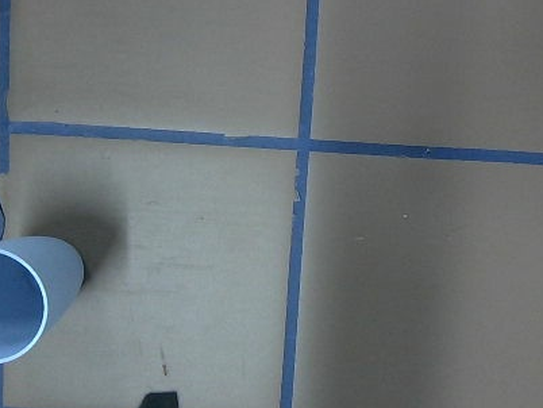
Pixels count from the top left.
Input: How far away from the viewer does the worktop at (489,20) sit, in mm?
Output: Approximately 482 mm.
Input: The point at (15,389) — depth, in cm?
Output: Looks like 54.2 cm.
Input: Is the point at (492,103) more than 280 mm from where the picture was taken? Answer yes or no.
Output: Yes.
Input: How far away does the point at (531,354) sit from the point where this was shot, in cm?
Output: It's roughly 51.4 cm from the lens.
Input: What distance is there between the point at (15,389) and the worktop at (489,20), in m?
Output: Approximately 0.491 m.
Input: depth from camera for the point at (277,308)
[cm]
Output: Close to 52.1 cm.
